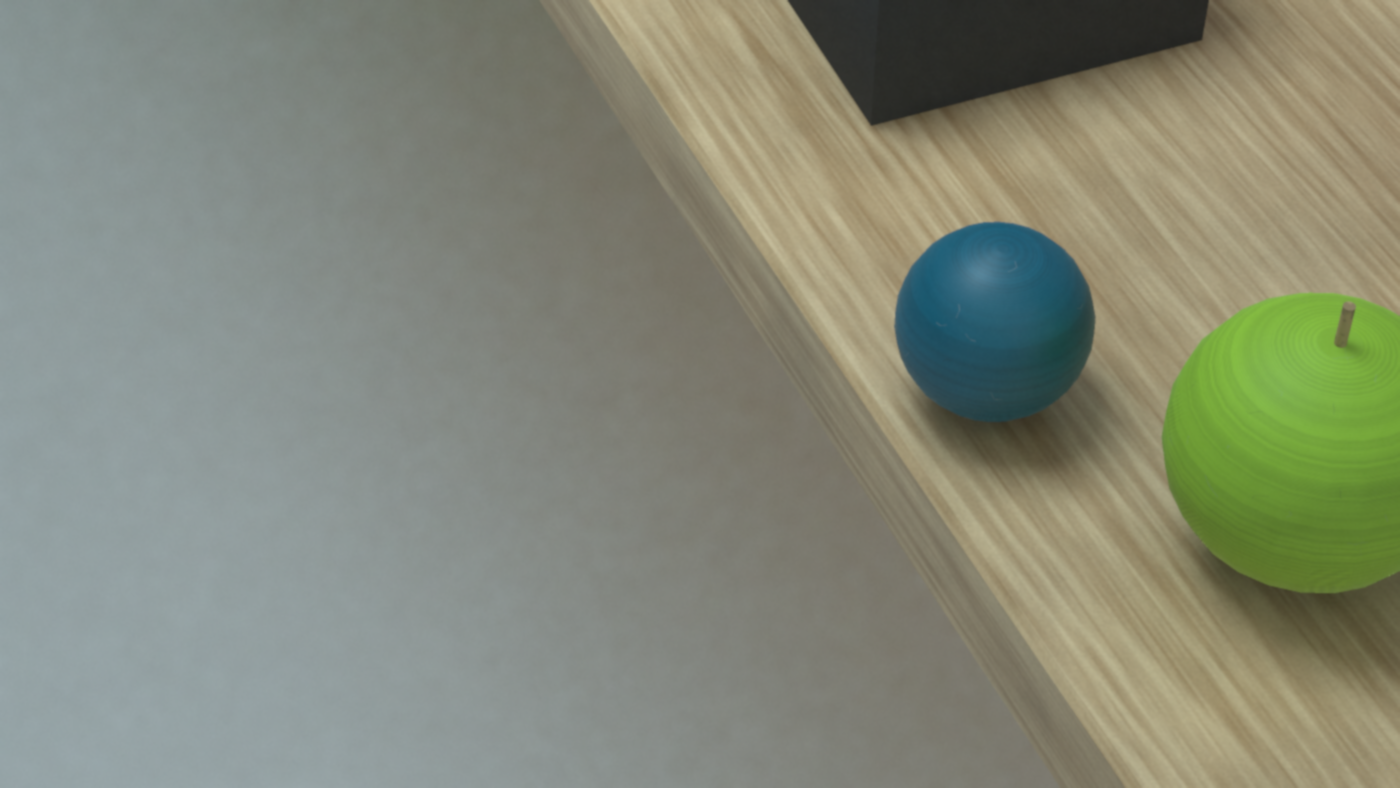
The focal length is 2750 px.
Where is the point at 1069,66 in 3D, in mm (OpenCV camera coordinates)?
(91, -81, 676)

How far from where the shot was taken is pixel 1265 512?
1.748 feet

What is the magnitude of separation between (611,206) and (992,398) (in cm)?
99.7

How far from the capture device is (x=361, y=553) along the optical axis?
54.35 inches

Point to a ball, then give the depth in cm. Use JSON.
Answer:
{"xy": [994, 321], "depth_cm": 56.8}

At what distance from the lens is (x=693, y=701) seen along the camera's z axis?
4.321ft

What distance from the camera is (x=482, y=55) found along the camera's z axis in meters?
1.653

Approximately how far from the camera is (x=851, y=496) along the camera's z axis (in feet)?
4.621

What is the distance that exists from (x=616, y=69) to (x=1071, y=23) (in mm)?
116

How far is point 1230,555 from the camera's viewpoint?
1.795 feet

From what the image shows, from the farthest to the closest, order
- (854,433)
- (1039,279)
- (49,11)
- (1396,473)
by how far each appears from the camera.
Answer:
(49,11)
(854,433)
(1039,279)
(1396,473)

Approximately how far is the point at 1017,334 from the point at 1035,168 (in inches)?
3.86

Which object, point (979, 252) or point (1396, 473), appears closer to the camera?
point (1396, 473)

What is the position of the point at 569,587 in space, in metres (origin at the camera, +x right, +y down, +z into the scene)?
(-0.065, 0.096, 1.366)

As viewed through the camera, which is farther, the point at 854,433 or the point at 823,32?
the point at 823,32

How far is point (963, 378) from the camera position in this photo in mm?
573

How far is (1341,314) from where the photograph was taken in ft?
1.736

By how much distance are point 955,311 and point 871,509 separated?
0.836 meters
